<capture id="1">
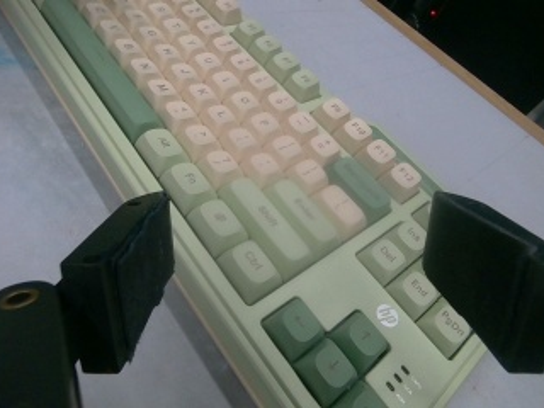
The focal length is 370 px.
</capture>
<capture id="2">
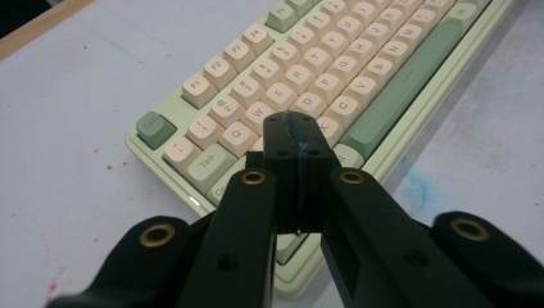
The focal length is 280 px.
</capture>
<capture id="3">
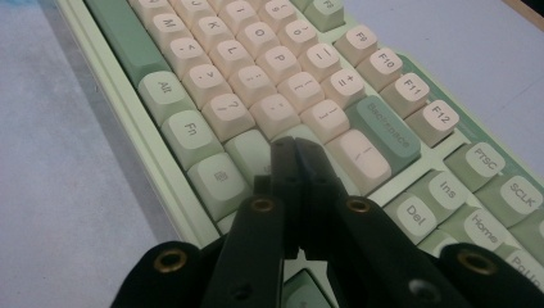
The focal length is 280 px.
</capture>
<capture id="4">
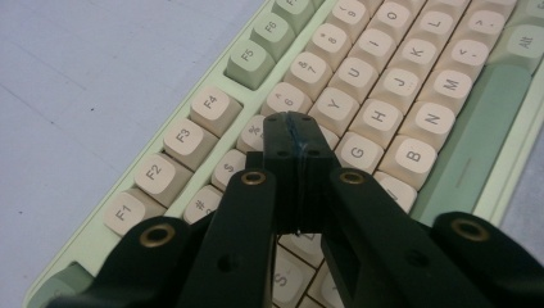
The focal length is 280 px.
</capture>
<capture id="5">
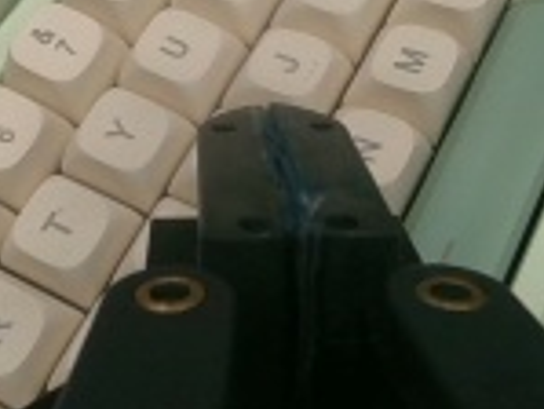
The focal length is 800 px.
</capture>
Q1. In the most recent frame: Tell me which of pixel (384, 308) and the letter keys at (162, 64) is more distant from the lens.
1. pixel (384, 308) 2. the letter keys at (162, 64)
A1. 2

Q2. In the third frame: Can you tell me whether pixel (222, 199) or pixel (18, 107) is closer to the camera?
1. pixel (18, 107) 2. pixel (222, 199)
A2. 2

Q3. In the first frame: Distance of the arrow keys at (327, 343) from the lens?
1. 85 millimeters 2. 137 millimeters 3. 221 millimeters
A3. 2

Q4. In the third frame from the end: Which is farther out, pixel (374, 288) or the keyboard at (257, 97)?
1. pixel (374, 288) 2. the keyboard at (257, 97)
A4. 2

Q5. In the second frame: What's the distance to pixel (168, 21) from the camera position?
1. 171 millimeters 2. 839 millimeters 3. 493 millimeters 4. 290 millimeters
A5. 4

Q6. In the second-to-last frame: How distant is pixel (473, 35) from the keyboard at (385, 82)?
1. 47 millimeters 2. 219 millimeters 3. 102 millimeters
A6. 1

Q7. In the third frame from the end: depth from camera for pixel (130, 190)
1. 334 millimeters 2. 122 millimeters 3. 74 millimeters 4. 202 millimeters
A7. 2

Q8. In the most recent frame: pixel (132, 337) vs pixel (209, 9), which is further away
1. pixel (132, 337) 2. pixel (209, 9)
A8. 2

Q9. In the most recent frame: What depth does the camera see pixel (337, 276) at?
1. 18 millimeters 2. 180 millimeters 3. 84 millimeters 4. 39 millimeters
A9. 3

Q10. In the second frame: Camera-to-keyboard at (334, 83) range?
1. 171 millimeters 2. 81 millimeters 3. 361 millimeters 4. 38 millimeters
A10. 1

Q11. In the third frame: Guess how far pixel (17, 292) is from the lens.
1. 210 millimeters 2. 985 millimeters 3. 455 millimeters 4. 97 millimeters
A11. 4

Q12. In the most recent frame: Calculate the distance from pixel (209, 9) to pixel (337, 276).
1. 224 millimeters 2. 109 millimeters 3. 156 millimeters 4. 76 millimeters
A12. 4

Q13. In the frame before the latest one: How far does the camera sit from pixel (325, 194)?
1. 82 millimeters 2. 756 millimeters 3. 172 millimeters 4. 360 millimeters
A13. 1

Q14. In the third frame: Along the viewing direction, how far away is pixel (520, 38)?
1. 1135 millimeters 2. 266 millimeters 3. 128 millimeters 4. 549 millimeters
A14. 2

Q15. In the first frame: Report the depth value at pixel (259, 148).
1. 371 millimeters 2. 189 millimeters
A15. 2

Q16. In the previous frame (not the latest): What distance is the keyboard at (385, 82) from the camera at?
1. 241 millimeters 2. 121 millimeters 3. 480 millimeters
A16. 2

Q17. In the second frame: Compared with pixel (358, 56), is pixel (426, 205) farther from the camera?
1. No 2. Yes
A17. 1

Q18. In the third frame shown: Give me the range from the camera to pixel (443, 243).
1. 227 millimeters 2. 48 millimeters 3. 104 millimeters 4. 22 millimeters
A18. 3

